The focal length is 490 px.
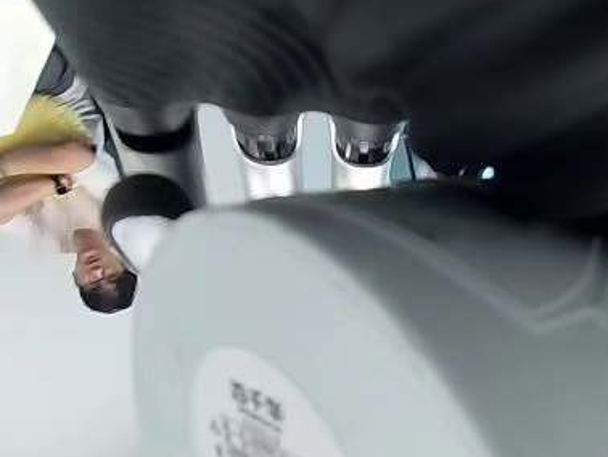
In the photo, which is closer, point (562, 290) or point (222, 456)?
point (562, 290)

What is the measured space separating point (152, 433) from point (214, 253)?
4.9 cm

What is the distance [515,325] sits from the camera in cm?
4.8

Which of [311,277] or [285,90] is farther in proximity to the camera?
[285,90]

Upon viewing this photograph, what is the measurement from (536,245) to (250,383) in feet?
0.14

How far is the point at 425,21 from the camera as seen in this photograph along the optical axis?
0.173ft

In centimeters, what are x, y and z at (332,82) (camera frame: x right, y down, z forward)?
(0.4, -1.9, 6.9)

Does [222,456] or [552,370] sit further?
[222,456]

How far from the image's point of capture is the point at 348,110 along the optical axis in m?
0.07

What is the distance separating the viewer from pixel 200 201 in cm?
12.6

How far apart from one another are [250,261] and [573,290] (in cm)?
4.0

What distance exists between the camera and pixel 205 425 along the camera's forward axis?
79 millimetres

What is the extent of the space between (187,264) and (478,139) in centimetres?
4.4

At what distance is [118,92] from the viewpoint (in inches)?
3.45

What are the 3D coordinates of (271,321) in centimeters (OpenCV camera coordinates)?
(-0.4, 1.1, 6.1)

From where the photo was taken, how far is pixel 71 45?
0.267 ft

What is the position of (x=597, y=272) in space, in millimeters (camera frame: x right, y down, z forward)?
(36, 5, 55)

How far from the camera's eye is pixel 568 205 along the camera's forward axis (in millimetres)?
59

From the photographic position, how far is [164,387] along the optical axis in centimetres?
8.8

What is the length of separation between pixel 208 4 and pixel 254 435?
0.05m

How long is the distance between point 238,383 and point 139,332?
0.03 metres
